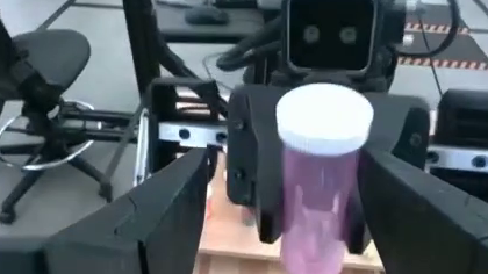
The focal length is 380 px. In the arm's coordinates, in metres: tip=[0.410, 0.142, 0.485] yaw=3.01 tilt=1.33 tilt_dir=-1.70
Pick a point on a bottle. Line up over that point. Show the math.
Bottle: at (320, 178)
Spot straight below the gripper: (285, 164)
Offset right in the picture ≈ 0.008 m
Offset up in the picture ≈ -0.009 m
Picture right, in the arm's axes = (cos(yaw), sin(yaw)) = (cos(3.01), sin(3.01)) = (-0.991, 0.131)
Picture up, in the arm's axes = (-sin(yaw), cos(yaw)) = (-0.131, -0.991)
Move = offset right × picture right + offset up × picture up = 0.008 × (-0.991, 0.131) + (-0.009) × (-0.131, -0.991) = (-0.007, 0.010) m
New position = tip + move = (0.410, 0.142) + (-0.007, 0.010) = (0.403, 0.152) m
Length of the move = √((-0.007)² + 0.010²) = 0.012 m
Lined up to begin with (within 0.02 m)? 0.012 < 0.02, so yes
